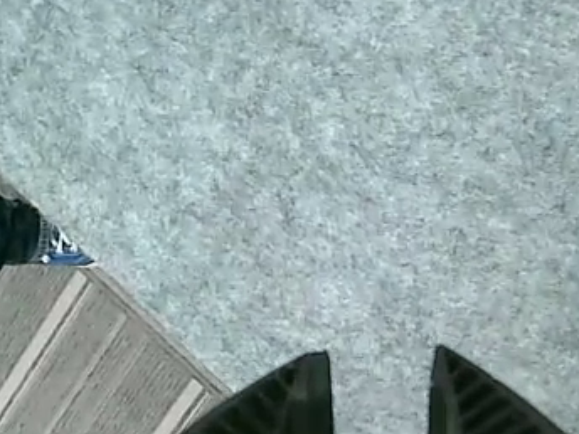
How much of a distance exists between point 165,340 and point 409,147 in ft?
3.061

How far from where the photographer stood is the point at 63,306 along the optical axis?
3.860 feet

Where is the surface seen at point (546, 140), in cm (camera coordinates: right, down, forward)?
(6.9, -2.1, 20.1)

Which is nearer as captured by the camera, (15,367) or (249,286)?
(249,286)

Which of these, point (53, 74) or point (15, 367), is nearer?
point (53, 74)

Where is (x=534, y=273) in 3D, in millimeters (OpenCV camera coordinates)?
(68, 16, 204)

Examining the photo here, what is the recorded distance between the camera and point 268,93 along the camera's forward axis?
0.235m

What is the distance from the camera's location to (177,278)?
253 millimetres

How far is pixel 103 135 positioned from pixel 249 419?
16.8 cm

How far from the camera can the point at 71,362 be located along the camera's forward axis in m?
1.177

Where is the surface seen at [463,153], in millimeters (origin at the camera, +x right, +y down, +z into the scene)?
(49, -18, 210)

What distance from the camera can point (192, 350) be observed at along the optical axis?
25.1cm

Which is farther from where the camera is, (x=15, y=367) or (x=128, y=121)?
(x=15, y=367)

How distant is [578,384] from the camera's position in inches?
7.87

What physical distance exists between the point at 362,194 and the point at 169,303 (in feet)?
0.251

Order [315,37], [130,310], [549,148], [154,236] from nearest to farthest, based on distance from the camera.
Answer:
[549,148] → [315,37] → [154,236] → [130,310]

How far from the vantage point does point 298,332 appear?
0.235 meters

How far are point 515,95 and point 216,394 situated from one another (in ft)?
3.073

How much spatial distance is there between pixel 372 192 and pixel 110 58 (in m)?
0.100

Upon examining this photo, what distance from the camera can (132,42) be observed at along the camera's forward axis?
25.4 cm

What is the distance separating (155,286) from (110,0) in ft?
0.308

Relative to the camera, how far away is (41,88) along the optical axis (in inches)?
10.63

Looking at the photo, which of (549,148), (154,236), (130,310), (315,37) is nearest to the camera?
(549,148)
